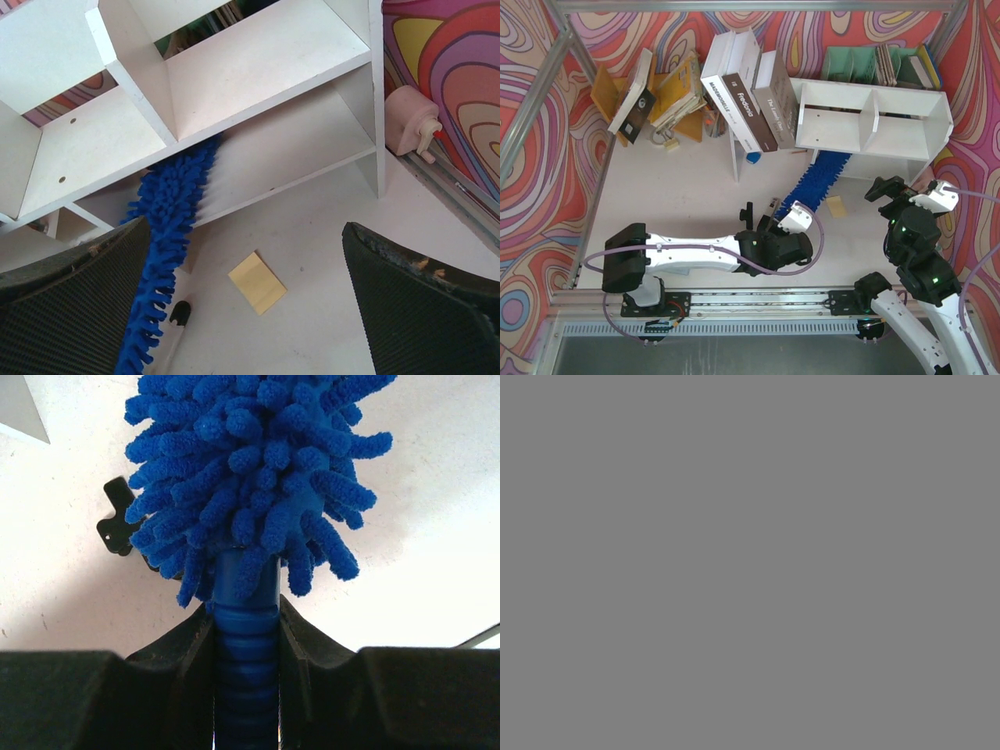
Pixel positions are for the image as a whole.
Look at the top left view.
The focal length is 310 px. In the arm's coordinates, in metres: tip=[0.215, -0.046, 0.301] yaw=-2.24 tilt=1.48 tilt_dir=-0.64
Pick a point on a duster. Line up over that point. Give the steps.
Duster: at (168, 212)
Going straight down, the gripper lands at: (335, 332)
Offset right in the picture ≈ -0.149 m
Offset up in the picture ≈ 0.110 m
Picture right, in the arm's axes = (cos(yaw), sin(yaw)) = (cos(-2.24), sin(-2.24)) = (-0.620, -0.784)
Picture up, in the arm's axes = (-sin(yaw), cos(yaw)) = (0.784, -0.620)
Move = offset right × picture right + offset up × picture up = -0.149 × (-0.620, -0.784) + 0.110 × (0.784, -0.620) = (0.179, 0.049) m
Target = tip + move = (0.215, -0.046) + (0.179, 0.049) = (0.394, 0.003) m
Length of the move = √(0.179² + 0.049²) = 0.186 m
Lined up before moving (within 0.02 m)? 0.186 ≥ 0.02, so no
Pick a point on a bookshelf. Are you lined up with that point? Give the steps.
Bookshelf: at (258, 70)
Going straight down, the gripper lands at: (335, 332)
Offset right in the picture ≈ -0.008 m
Offset up in the picture ≈ 0.189 m
Picture right, in the arm's axes = (cos(yaw), sin(yaw)) = (cos(-2.24), sin(-2.24)) = (-0.620, -0.784)
Picture up, in the arm's axes = (-sin(yaw), cos(yaw)) = (0.784, -0.620)
Move = offset right × picture right + offset up × picture up = -0.008 × (-0.620, -0.784) + 0.189 × (0.784, -0.620) = (0.153, -0.111) m
Target = tip + move = (0.215, -0.046) + (0.153, -0.111) = (0.368, -0.157) m
Length of the move = √(0.153² + (-0.111)²) = 0.189 m
Lined up (within 0.02 m)? 0.189 ≥ 0.02, so no
